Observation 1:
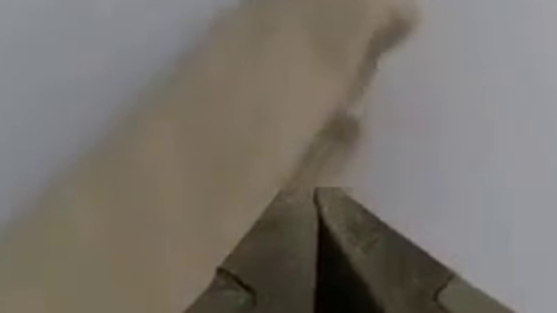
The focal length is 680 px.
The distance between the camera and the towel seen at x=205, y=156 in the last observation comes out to 9 inches.
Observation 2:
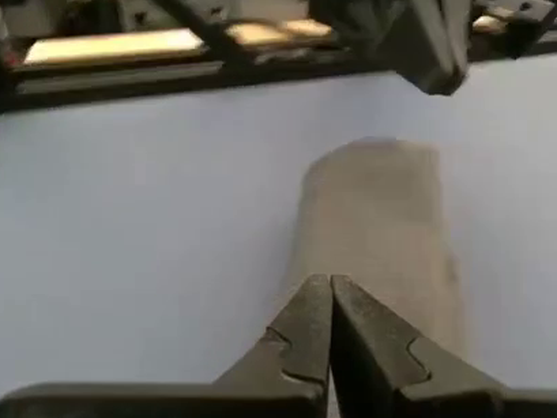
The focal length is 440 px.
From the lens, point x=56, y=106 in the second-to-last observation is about 12 inches away.
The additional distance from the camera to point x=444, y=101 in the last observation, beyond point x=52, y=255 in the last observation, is 6 inches.
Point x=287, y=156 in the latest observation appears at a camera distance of 13 inches.
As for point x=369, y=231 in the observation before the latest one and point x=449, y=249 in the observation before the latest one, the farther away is point x=449, y=249 in the observation before the latest one.
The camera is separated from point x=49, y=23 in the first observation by 12 inches.
